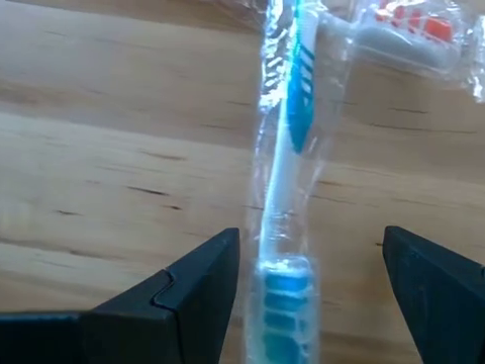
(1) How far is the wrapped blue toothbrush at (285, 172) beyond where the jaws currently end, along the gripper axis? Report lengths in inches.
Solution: 0.4 in
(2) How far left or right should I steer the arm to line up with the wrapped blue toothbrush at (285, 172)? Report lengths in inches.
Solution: 0.4 in to the left
